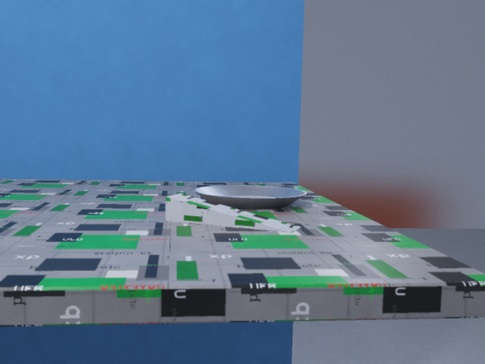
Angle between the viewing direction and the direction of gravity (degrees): 84
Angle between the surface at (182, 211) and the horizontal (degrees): 90
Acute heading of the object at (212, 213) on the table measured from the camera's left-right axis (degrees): 20
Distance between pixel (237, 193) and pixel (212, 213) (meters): 0.275
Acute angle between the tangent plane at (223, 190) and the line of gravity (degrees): 55
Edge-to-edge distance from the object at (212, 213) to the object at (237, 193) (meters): 0.076
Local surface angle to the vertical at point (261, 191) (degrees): 55
